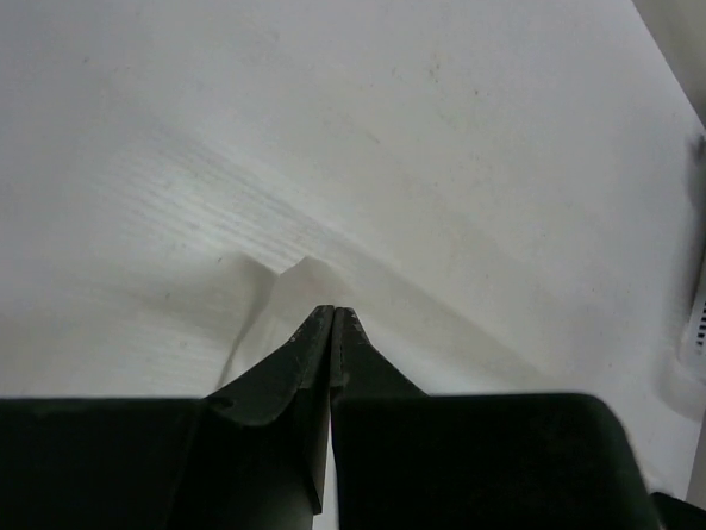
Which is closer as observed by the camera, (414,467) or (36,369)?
(414,467)

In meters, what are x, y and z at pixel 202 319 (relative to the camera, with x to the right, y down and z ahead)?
(-0.071, 0.026, 0.220)

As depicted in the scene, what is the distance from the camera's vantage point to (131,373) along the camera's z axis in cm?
20.2

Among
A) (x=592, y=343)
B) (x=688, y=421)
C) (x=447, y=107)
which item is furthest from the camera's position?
(x=688, y=421)

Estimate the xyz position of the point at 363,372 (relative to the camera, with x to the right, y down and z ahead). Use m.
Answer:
(0.002, 0.021, 0.089)

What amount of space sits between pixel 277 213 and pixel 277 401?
17.3 cm

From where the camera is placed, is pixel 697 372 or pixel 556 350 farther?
pixel 697 372

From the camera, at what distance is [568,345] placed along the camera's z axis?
1.388 feet

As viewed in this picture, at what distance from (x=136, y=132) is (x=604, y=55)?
410mm

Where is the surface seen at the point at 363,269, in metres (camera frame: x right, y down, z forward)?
(0.006, 0.003, 0.275)

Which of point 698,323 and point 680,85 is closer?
point 680,85

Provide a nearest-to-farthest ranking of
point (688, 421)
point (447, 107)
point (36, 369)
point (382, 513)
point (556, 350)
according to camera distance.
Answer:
point (382, 513) → point (36, 369) → point (447, 107) → point (556, 350) → point (688, 421)

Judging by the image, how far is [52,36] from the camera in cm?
17.5

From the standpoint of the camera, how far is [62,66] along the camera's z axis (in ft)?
0.584

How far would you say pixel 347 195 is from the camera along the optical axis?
26.3cm

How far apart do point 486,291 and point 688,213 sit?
0.390 m

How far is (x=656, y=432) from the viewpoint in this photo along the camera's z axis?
1.867 ft

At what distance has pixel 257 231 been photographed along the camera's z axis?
233 mm

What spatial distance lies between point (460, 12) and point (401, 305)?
0.196m

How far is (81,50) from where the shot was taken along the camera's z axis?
0.181 m

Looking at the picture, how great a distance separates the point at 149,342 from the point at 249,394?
0.485 feet

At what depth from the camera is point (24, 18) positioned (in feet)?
0.557

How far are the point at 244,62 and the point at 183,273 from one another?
10.5 centimetres
